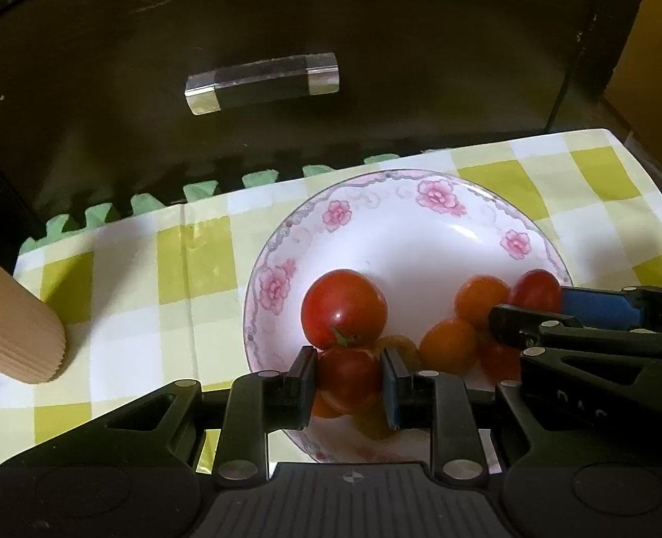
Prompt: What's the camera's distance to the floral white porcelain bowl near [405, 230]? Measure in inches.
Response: 9.2in.

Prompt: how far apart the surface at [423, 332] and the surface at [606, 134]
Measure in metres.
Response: Close to 0.269m.

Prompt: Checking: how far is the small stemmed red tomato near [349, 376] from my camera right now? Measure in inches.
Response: 5.5in.

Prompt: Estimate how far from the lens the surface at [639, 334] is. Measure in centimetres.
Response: I'd say 8.7cm.

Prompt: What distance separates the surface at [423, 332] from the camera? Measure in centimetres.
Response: It's 20.7cm away.

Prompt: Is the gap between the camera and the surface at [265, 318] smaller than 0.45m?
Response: yes

